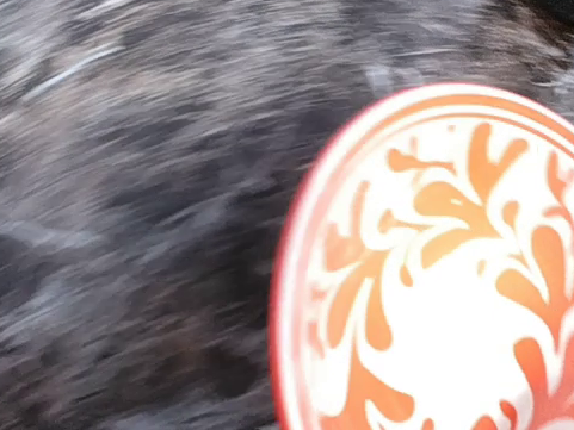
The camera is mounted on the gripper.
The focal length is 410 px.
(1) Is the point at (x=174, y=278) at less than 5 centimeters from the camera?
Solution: nope
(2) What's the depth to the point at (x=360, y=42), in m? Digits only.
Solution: 0.177
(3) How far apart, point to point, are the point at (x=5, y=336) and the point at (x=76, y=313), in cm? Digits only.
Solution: 2.5
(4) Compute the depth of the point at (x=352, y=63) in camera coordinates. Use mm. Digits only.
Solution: 169
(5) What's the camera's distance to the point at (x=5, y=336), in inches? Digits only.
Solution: 3.9
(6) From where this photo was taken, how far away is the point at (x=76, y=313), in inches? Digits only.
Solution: 4.2
